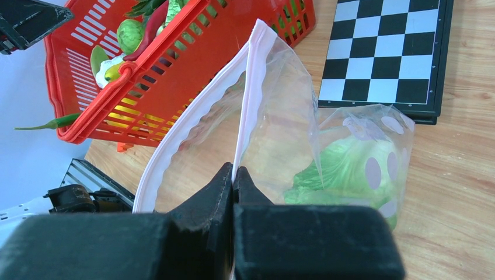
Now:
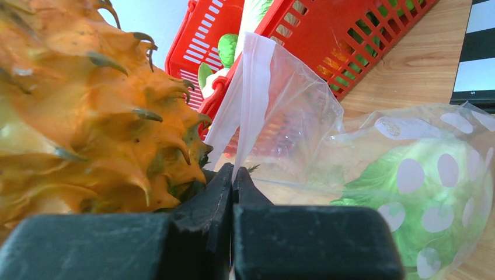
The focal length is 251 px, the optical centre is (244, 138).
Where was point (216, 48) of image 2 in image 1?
[113, 32]
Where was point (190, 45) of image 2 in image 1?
[81, 22]
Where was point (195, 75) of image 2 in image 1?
[86, 58]
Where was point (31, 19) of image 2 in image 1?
out of view
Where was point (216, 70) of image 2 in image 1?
[113, 57]
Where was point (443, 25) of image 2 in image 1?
[313, 50]
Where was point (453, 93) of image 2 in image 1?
[318, 101]
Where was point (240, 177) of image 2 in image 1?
on the gripper
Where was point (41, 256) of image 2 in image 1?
on the gripper
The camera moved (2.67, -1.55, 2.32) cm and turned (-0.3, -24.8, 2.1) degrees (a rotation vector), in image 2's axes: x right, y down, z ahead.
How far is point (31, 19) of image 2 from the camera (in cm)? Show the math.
Same point in image 1: out of view, so can't triangulate
Depth by eye ~ 8.4 cm
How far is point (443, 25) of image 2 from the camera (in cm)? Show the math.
Same point in image 1: (313, 50)
Lens distortion: small
Corrected for the turn = (313, 50) rotated by (0.3, 24.8, -2.1) degrees = (451, 20)
Shift in x = 451 - 443 = 8 px, too small to triangulate
Depth by eye ~ 34.7 cm
